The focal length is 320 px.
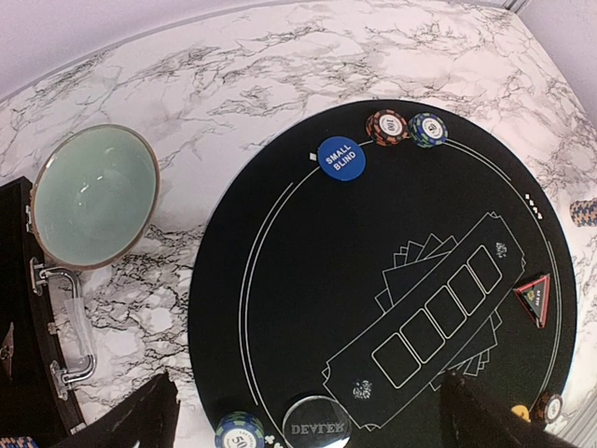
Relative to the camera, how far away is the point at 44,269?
218mm

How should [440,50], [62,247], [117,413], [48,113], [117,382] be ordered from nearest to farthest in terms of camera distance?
[117,413] → [62,247] → [117,382] → [48,113] → [440,50]

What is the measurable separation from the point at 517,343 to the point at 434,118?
0.908 feet

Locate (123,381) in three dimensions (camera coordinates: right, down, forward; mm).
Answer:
(-161, 134, 227)

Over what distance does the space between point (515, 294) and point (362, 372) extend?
0.204 metres

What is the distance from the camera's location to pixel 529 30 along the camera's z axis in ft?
1.597

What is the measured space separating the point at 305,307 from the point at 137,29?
0.402m

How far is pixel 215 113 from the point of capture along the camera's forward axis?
0.994 feet

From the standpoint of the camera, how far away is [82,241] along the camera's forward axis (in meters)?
0.218

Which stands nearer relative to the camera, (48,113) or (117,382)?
(117,382)

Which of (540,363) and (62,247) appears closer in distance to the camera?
(62,247)

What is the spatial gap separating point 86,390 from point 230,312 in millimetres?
165

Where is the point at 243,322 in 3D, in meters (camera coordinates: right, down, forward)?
(-0.051, 0.078, 0.256)

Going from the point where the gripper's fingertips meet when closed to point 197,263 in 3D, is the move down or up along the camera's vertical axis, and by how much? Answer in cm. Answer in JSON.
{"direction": "up", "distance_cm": 2.4}

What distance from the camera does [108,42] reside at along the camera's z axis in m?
0.310

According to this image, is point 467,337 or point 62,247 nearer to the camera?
point 62,247

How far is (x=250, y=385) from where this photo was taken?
24.3cm

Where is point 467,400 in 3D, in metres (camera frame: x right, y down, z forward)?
(0.046, 0.048, 0.072)

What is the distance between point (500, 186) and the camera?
338 mm

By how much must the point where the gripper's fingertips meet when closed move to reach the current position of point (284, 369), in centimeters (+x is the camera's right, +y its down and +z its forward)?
(-1.8, 6.5, 15.9)

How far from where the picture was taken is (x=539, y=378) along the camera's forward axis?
0.283 metres

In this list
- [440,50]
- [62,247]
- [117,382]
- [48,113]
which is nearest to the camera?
[62,247]

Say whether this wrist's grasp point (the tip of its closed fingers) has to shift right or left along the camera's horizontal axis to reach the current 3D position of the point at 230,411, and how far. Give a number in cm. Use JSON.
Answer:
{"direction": "left", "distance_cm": 6.4}

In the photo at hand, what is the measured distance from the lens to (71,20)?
0.256 metres

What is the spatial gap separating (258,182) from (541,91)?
20.98 inches

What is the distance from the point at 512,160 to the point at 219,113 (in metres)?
0.372

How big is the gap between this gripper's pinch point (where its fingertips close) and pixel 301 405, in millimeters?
174
